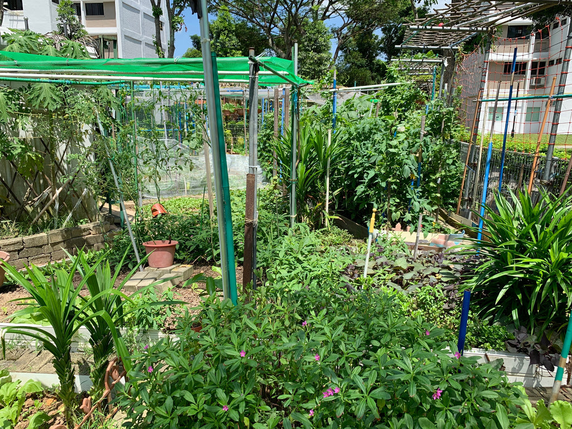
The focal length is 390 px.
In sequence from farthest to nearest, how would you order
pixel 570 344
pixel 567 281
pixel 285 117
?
pixel 285 117 → pixel 567 281 → pixel 570 344

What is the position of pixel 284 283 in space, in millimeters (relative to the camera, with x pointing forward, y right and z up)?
(3062, -11, -549)

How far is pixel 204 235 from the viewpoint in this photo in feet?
14.8

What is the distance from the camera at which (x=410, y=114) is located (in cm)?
471

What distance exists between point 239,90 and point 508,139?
325 inches

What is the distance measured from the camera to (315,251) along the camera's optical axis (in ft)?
12.8

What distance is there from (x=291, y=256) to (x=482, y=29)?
3836 millimetres

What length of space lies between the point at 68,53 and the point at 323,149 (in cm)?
336

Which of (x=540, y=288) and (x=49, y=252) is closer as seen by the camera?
(x=540, y=288)

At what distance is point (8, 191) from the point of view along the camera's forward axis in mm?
4973

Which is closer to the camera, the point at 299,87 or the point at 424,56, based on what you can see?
the point at 299,87

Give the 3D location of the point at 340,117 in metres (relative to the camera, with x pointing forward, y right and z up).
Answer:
(5.85, 0.83, 1.48)

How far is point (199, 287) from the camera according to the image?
3799 millimetres

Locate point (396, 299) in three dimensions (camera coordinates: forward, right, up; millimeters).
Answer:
(2939, 846, -650)

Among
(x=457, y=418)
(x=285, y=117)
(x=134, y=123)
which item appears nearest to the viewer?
(x=457, y=418)

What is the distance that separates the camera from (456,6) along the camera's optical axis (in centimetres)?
376

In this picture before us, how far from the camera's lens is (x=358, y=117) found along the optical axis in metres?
6.00

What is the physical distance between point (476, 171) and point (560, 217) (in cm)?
260

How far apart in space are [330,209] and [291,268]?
234 cm

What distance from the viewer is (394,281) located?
343cm

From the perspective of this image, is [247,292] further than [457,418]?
Yes

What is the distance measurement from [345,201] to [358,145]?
0.86 metres

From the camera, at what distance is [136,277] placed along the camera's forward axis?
3.97 m
